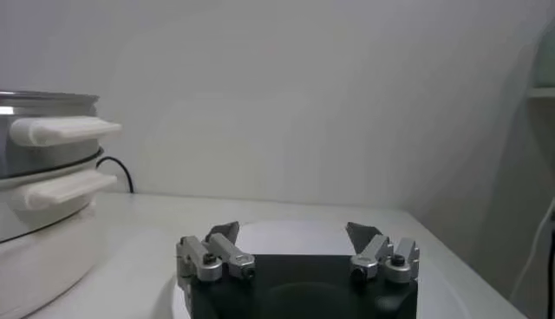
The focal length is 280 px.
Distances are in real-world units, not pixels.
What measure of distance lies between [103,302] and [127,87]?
44.1 cm

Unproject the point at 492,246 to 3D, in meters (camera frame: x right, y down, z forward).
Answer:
(0.507, 0.205, 0.672)

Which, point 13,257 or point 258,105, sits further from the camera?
point 258,105

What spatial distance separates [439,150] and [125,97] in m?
0.688

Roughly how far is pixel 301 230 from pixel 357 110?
292mm

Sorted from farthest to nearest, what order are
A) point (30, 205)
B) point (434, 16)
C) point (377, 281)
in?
point (434, 16), point (30, 205), point (377, 281)

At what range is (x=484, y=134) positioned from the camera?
0.613 metres

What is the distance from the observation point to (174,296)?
0.293 meters

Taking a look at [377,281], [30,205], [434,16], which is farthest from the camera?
[434,16]

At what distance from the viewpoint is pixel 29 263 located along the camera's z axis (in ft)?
0.894

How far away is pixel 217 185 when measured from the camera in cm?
64.0

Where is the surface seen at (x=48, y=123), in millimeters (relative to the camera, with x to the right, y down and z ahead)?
(-207, -33, 252)

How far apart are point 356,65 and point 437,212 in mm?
384

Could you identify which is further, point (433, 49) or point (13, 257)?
point (433, 49)

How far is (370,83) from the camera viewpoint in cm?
58.9

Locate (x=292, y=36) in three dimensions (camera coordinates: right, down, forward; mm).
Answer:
(24, -249, 568)

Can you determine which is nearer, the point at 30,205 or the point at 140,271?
the point at 30,205

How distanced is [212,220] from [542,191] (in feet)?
2.405

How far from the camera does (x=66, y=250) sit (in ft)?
1.018

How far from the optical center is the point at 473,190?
64.1 cm

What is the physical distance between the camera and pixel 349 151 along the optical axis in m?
0.622

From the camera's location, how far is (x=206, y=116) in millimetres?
606

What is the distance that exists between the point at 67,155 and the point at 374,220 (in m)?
0.522
